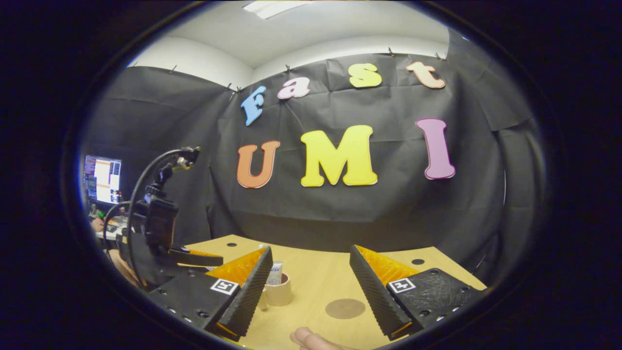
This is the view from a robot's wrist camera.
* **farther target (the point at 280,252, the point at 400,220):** point at 280,252
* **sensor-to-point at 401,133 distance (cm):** 58.4
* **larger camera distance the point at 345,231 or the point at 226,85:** point at 226,85
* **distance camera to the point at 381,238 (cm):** 58.2
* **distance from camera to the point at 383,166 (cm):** 60.9
